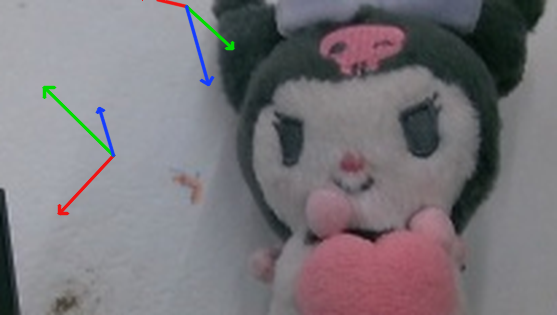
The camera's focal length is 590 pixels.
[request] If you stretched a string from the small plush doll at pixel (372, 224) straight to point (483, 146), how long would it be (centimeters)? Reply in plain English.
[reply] Looks like 3.0 cm.
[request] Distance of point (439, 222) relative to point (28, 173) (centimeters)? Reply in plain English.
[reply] Somewhere around 12.4 cm.
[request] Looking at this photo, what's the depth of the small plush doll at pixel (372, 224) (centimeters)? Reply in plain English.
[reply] 12.1 cm.
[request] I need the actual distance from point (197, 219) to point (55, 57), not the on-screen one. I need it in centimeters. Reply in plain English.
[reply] About 7.6 cm apart.
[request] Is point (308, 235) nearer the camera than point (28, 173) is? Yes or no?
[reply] yes
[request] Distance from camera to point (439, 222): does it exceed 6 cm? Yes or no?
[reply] yes
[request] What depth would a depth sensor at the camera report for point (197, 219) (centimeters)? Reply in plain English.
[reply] 17.0 cm.
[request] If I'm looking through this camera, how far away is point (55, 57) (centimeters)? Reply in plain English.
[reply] Approximately 19.2 cm.
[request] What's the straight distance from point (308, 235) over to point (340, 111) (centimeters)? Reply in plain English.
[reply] I get 2.7 cm.
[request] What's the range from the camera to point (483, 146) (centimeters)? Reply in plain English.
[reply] 12.8 cm, roughly.
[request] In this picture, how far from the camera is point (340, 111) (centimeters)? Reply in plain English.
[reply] Roughly 12.5 cm.
